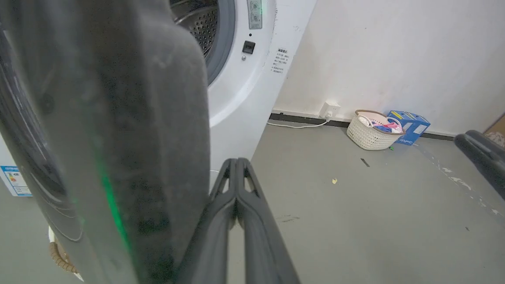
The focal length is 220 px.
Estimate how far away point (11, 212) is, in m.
0.512
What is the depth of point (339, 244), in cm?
72.2
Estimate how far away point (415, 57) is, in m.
1.138
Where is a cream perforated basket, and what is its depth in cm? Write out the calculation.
Position in the image: (373, 139)
Opposite edges: (350, 122), (396, 140)
Apparent size = sqrt((396 - 350)**2 + (140 - 122)**2) = 49 px
Real size ~ 27.5 cm
Depth = focal length * real size / apparent size = 220 * 27.5 / 49 = 123.5 cm
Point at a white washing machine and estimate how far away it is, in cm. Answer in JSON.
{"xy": [246, 31], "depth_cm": 40.6}
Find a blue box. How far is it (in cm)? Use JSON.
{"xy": [414, 123], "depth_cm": 133.6}
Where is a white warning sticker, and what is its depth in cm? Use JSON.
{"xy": [10, 170], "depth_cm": 46.1}
